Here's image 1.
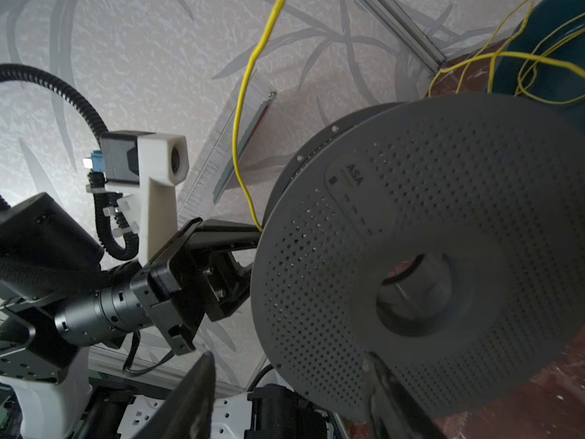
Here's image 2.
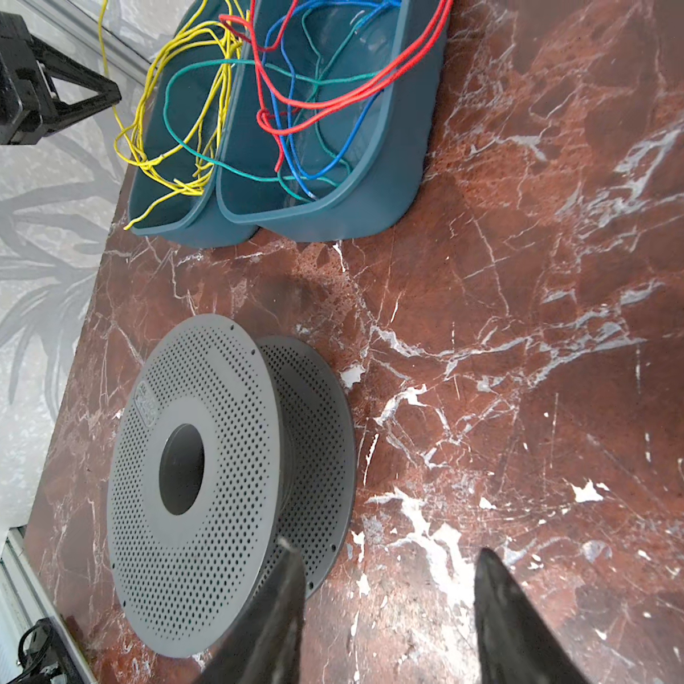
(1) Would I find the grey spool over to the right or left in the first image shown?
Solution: right
